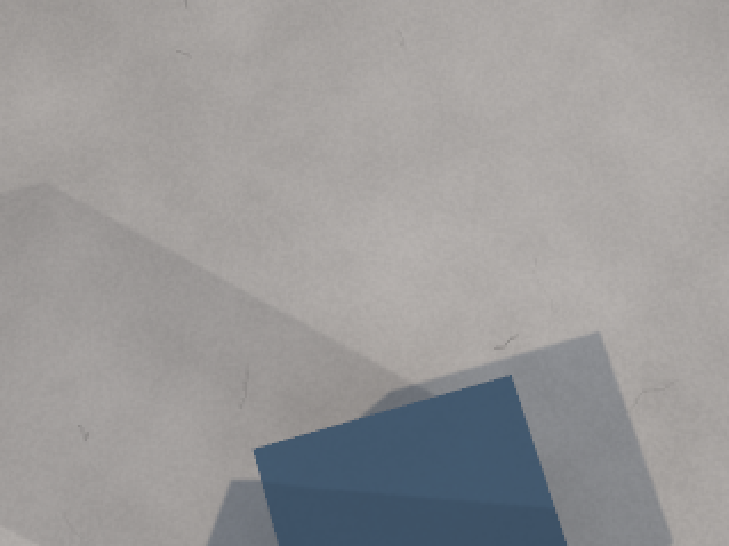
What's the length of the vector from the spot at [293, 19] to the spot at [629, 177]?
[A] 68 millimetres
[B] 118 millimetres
[A]
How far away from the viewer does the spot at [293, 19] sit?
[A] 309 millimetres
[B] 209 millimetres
[B]
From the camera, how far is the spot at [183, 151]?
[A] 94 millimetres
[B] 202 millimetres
[B]
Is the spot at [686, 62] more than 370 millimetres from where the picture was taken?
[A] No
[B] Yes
[A]
